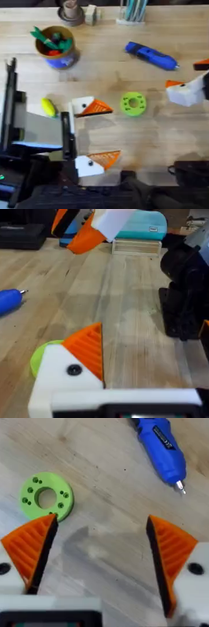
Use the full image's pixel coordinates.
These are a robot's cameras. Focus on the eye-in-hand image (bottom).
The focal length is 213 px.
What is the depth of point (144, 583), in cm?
36.8
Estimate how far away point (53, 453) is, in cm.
38.2
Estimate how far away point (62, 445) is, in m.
0.383
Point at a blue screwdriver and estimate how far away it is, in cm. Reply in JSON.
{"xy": [161, 444], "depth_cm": 34.3}
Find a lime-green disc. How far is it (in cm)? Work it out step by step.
Location: (46, 498)
Endpoints: (20, 494), (73, 498)
Apparent size = √((73 − 20)² + (498 − 494)²) = 53 px
Real size ≈ 9.0 cm
Distance = focal length × real size ÷ apparent size = 213 × 9.0 ÷ 53 = 36.2 cm
